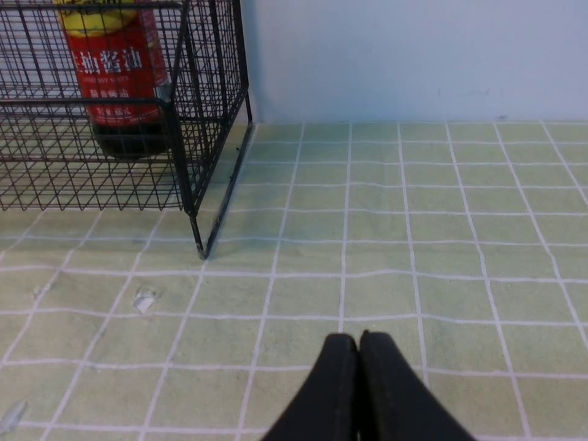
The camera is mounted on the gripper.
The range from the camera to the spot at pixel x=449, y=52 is 52.3 cm.
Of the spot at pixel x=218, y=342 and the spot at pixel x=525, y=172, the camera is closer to the spot at pixel x=218, y=342.
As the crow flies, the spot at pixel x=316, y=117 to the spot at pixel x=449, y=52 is 14.7 cm.
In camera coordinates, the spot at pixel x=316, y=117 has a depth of 57.9 cm.
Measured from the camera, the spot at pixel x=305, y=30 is 52.8 cm away.
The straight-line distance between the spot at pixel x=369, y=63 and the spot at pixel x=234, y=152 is 15.6 cm.
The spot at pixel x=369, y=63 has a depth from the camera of 53.8 cm.
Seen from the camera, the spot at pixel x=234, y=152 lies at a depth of 53.5 cm.
